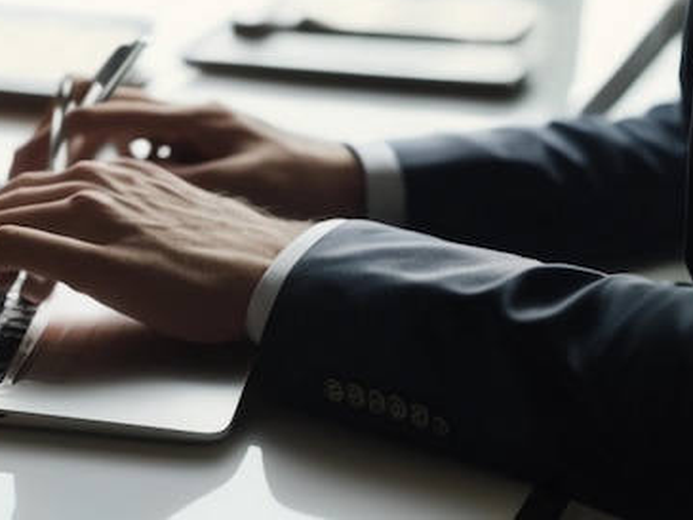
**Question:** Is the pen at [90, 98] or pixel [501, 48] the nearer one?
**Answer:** pen at [90, 98]

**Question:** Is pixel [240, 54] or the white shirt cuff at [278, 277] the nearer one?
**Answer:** white shirt cuff at [278, 277]

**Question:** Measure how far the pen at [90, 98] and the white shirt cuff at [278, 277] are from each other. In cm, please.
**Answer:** 23.5

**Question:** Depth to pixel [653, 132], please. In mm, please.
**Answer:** 1324

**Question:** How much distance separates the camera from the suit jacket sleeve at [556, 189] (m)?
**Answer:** 1.283

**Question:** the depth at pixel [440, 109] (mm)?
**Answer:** 1420

